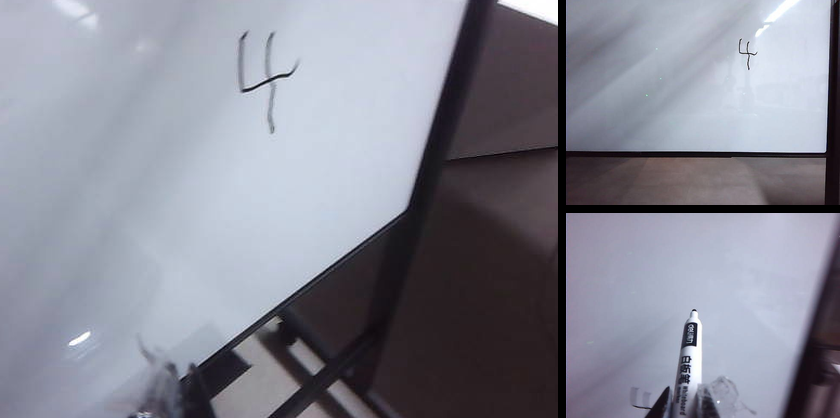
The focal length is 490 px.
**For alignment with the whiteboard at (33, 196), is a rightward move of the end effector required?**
no

